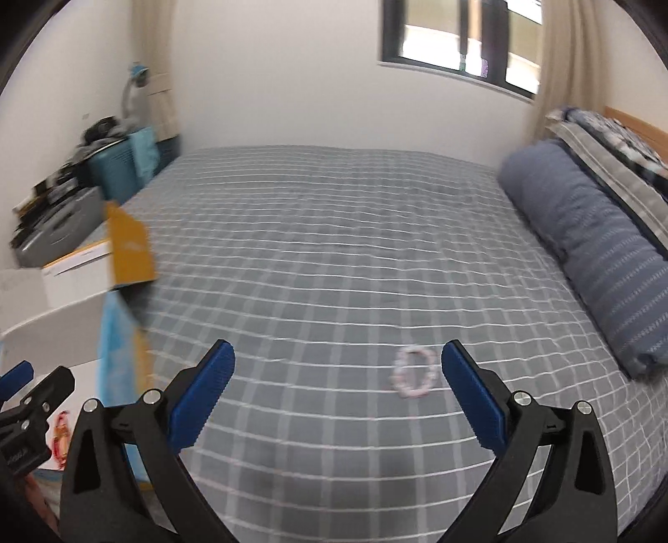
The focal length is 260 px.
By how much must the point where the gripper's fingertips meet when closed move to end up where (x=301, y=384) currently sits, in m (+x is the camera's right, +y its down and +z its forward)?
(-0.050, 0.102, 0.165)

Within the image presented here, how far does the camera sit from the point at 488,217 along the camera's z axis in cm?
70.4

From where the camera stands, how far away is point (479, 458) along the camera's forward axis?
0.688 feet

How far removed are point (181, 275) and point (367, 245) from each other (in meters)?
0.400

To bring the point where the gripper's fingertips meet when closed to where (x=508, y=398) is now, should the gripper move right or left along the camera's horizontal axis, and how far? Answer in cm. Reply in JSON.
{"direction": "right", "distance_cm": 5.4}

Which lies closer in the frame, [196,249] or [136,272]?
[136,272]

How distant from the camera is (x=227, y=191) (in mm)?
778

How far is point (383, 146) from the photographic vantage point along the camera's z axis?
3.249 feet

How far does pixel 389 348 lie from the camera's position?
344mm

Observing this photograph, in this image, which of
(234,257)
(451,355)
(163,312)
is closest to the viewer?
(451,355)

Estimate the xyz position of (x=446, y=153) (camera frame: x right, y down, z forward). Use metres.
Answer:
(0.457, -0.512, 0.970)

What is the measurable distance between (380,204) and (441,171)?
35.2 cm

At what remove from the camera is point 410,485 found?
0.641 feet

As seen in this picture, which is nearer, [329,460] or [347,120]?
[329,460]

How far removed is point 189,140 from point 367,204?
101.2 cm

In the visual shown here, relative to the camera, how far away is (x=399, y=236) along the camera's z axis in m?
0.595

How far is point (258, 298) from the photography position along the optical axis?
1.362 feet

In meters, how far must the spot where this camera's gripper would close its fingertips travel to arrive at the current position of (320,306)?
0.282

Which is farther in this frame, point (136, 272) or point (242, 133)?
point (242, 133)

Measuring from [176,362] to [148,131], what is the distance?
1.117 meters

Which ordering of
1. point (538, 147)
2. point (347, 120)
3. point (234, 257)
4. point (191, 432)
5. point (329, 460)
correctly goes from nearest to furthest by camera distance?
point (191, 432), point (329, 460), point (234, 257), point (538, 147), point (347, 120)

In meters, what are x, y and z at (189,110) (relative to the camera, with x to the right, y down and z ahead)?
(-0.738, -0.781, 0.906)

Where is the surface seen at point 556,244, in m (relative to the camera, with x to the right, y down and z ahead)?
(0.603, -0.077, 0.529)

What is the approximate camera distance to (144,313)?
0.356 metres

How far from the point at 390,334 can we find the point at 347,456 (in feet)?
0.622

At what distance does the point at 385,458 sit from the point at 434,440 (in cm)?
6.2

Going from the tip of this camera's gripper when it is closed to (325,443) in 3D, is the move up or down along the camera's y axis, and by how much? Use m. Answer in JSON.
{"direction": "down", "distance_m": 0.150}
